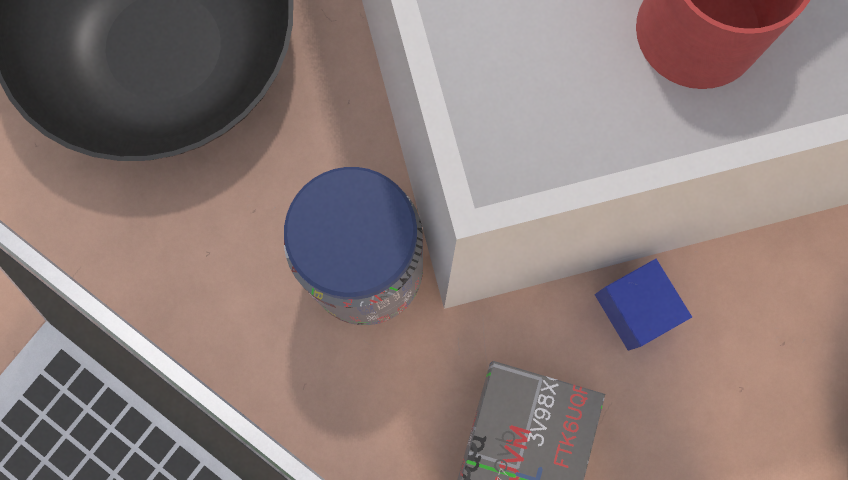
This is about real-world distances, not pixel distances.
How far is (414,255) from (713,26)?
8.54 inches

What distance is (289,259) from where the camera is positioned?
0.448m

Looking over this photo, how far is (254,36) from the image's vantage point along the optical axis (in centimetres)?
56.7

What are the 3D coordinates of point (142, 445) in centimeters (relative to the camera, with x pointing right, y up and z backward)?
(-16.8, -12.3, -51.4)

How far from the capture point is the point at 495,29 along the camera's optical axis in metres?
0.577

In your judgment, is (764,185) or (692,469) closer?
(764,185)

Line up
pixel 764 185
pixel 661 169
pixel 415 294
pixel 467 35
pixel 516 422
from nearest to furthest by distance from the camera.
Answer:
pixel 661 169 < pixel 764 185 < pixel 516 422 < pixel 415 294 < pixel 467 35

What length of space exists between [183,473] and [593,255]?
0.272 metres

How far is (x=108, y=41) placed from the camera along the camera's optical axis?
575 mm

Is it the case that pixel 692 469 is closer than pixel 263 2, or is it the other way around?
pixel 692 469

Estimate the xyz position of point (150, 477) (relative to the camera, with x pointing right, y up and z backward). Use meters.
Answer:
(-0.162, -0.141, -0.511)

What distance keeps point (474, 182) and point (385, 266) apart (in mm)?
147

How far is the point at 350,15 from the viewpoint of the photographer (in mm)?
582

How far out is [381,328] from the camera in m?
0.540

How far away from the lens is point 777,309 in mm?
542

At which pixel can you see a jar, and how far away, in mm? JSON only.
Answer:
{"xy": [355, 244], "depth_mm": 431}

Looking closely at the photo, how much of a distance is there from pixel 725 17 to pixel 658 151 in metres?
0.104

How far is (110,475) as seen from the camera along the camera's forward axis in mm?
511
